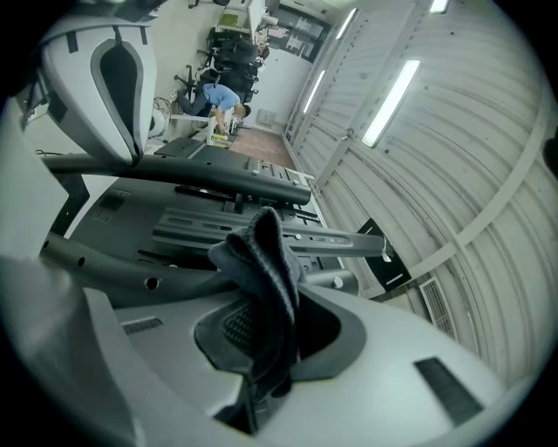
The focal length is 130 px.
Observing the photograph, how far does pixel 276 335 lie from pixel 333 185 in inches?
96.21

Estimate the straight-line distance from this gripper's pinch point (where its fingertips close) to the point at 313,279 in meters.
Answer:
0.053

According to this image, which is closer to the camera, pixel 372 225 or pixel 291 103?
pixel 372 225

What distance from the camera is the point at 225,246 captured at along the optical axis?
0.082 metres

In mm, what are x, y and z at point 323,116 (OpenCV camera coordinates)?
(1018, -2538, 2650)

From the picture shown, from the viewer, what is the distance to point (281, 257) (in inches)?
3.13

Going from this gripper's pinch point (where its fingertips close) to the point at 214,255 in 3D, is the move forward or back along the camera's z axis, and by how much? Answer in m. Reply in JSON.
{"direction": "back", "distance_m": 0.022}

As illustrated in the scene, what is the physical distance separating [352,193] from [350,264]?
3.350 ft

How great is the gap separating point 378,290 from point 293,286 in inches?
58.40

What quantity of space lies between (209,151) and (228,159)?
4.20 inches

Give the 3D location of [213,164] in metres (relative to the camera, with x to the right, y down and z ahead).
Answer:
(-0.128, -0.104, 0.217)

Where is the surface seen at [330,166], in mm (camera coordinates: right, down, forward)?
(859, -971, 2193)

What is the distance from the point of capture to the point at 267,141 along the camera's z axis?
3.645 m

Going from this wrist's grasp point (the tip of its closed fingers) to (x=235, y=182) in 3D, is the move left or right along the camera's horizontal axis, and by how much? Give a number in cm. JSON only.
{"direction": "left", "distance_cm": 7.9}

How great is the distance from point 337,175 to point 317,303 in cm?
242.4

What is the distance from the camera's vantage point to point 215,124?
164.9cm

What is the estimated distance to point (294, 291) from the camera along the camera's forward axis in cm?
8.0

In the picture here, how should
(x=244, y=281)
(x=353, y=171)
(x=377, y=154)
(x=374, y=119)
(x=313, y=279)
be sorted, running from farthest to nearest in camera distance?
(x=353, y=171)
(x=377, y=154)
(x=374, y=119)
(x=313, y=279)
(x=244, y=281)

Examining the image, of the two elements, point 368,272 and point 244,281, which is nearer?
point 244,281

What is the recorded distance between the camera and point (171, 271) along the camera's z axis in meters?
0.094

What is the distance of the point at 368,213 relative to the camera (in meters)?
1.506

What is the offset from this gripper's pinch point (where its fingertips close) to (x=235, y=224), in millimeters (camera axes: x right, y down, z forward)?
(-67, -46, 97)

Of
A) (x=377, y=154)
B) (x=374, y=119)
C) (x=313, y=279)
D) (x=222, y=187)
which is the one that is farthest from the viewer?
(x=377, y=154)

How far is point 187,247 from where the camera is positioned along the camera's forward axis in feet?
0.505

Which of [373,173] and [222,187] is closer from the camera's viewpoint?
[222,187]

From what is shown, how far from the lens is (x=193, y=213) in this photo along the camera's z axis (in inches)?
7.25

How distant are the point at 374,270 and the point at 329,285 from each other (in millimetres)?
390
